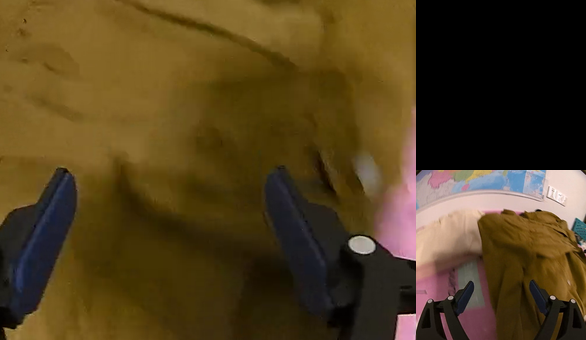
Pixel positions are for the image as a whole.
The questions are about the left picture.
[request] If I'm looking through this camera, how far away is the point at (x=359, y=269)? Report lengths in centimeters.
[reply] 7.4
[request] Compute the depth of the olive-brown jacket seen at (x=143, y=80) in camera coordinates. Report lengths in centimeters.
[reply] 20.0
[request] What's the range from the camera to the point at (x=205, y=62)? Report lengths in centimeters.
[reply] 19.0
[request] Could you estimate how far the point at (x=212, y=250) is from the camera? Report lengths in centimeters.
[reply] 16.3
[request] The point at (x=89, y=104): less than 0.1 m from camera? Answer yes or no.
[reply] no
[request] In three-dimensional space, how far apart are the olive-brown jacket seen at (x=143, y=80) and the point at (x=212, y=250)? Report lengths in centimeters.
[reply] 10.2
